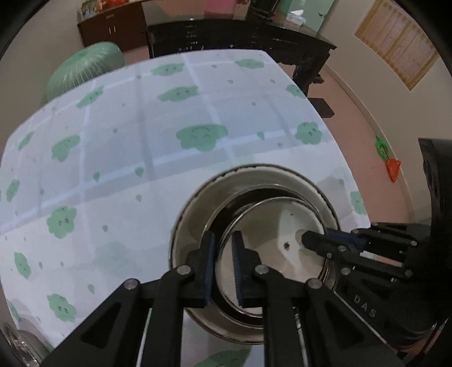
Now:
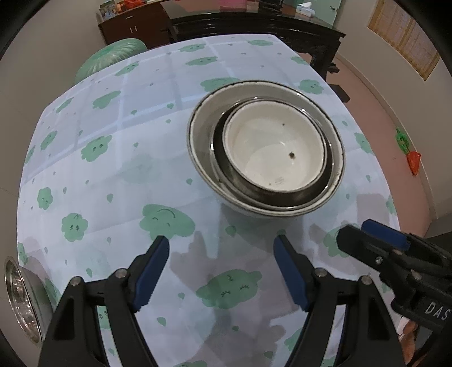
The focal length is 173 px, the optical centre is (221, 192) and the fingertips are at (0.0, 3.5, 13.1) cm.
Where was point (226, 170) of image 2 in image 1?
[218, 305]
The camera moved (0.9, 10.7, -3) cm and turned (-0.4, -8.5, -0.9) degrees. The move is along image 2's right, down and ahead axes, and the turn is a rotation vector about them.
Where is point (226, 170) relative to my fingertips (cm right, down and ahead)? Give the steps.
In image 1: (218, 305)
Lens distortion: too large to triangulate
Estimated depth ≈ 14.4 cm
Right of the camera = (x - centre x) * depth / focal length = (226 - 221) * 14.4 / 173 = 0.4 cm
Down from the camera = (y - centre y) * depth / focal length = (170 - 192) * 14.4 / 173 = -1.8 cm
From the fingertips = (right, down, depth) - fingertips = (0.4, -1.8, 14.4) - (0.0, 3.5, 13.1) = (0.4, -5.3, 1.3) cm
Would closing now pinch that exact spot? no
